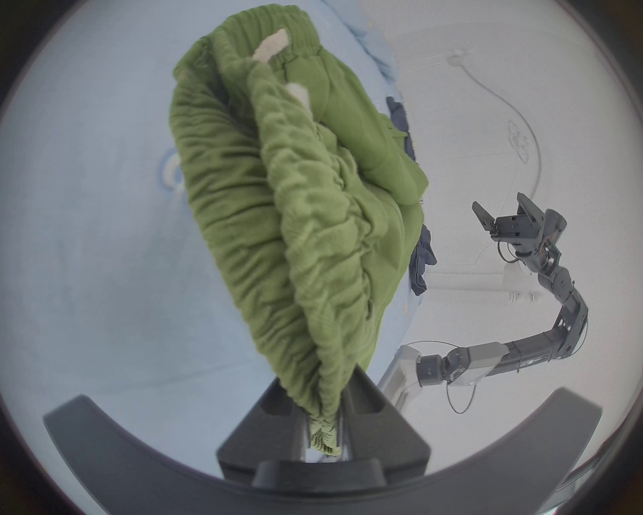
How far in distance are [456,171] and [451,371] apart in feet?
2.642

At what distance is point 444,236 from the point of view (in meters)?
0.695

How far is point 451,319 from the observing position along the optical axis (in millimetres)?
611

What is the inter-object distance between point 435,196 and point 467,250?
288mm

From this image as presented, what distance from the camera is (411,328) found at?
1.965ft

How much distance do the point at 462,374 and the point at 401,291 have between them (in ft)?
0.871

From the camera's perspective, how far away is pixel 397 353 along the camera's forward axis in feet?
1.349

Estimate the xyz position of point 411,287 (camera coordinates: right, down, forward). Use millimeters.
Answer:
(255, 84, 457)

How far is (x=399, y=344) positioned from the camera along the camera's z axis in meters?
0.412

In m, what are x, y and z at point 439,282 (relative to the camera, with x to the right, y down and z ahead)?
(0.559, 0.114, 0.725)

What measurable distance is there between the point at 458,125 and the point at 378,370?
1.068 metres

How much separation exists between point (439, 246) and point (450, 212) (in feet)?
0.538

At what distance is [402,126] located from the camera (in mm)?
443

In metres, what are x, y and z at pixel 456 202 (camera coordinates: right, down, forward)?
(0.614, -0.253, 0.643)

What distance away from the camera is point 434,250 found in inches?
28.66

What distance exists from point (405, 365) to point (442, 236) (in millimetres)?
602

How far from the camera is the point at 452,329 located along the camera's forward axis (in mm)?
581

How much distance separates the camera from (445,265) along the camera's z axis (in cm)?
69.9
